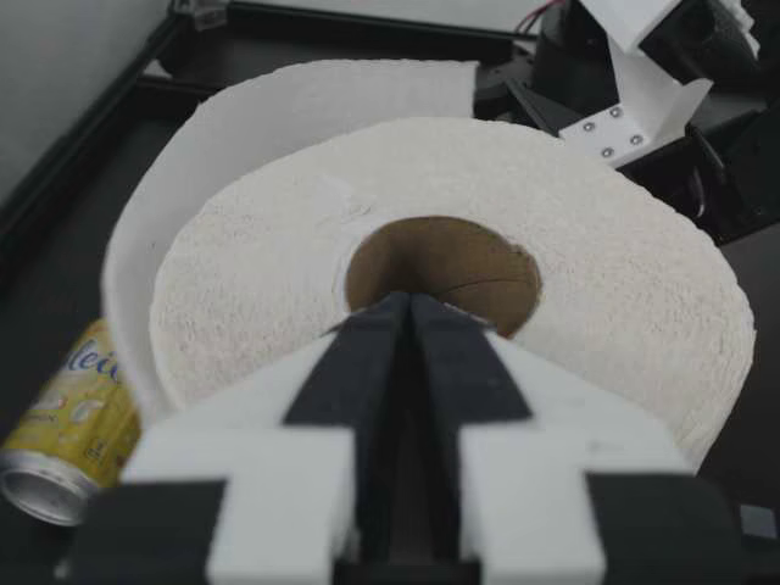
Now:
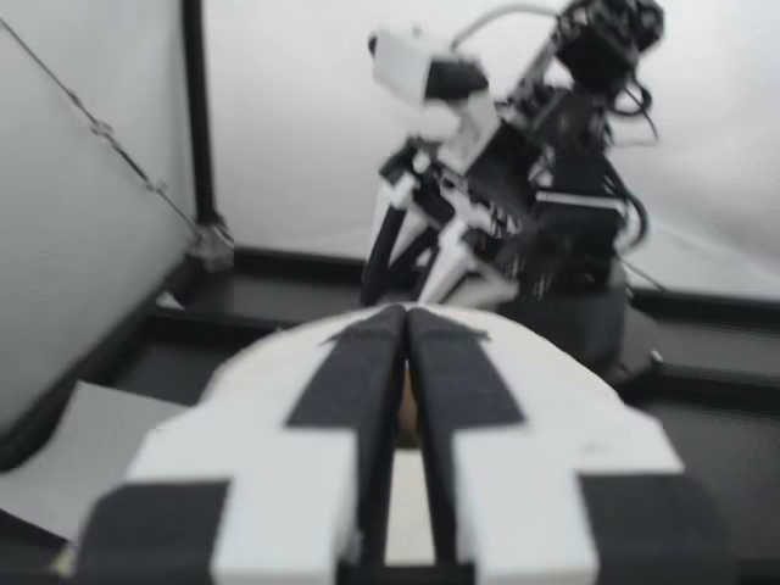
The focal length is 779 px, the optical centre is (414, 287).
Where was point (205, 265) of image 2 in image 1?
[193, 22]
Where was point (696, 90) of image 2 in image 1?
out of view
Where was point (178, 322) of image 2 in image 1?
[165, 93]
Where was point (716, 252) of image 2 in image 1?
out of view
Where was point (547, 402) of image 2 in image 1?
on the gripper
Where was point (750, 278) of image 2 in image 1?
out of view
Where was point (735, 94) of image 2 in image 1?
out of view
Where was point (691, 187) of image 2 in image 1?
out of view
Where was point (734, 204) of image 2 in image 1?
out of view
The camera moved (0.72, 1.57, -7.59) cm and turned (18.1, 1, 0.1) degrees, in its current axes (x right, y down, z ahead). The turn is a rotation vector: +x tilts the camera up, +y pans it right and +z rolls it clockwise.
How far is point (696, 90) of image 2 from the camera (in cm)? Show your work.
In image 1: out of view, so can't triangulate
Depth ≈ 80.4 cm
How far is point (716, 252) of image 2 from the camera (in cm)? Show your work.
In image 1: out of view, so can't triangulate
Depth ≈ 87.9 cm
